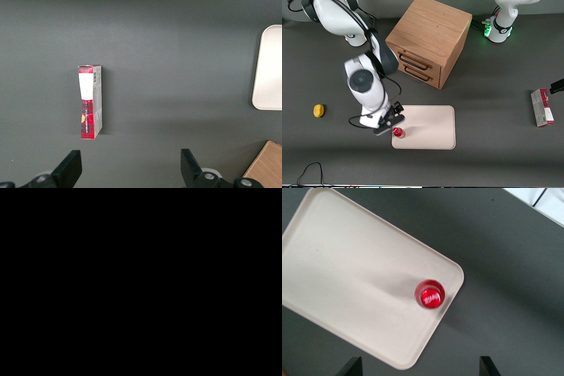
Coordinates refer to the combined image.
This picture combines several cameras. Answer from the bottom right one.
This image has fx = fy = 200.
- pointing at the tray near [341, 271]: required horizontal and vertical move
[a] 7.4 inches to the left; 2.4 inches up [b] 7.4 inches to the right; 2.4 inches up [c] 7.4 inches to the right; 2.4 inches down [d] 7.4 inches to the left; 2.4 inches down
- [a]
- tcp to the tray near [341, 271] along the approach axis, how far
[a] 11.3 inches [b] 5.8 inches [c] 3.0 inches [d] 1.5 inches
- [a]
